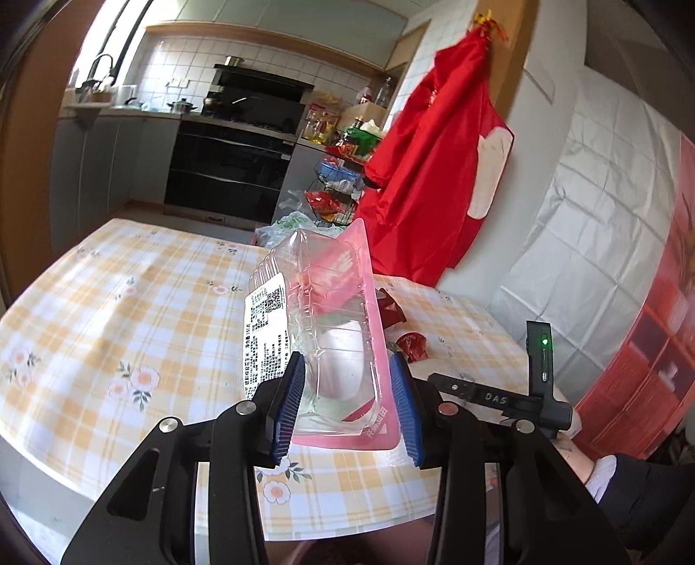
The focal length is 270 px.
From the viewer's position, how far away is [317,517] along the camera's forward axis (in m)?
0.18

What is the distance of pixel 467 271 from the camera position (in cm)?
83.0

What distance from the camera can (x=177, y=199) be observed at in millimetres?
1666

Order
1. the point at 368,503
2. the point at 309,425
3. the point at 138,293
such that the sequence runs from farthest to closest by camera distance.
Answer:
the point at 138,293 → the point at 368,503 → the point at 309,425

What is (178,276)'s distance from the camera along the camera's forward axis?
0.42 meters

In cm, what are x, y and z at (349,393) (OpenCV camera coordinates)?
(0.2, 5.1, 12.2)

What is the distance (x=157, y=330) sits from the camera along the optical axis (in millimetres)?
300

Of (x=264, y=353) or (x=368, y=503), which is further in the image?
(x=368, y=503)

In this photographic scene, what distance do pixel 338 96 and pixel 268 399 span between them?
263.5cm

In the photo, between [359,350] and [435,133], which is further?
[435,133]

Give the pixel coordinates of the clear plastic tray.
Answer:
[324, 330]

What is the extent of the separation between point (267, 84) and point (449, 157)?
6.593 ft

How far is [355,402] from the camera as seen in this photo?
12.1cm

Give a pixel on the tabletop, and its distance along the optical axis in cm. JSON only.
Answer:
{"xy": [130, 330], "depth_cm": 27.5}

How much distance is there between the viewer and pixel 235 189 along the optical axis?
1.77 meters

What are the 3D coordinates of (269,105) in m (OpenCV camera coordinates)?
(-0.651, -1.557, 1.821)

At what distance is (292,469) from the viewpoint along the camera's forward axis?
0.23m

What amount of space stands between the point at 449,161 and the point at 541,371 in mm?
583

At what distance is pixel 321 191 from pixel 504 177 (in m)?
1.12
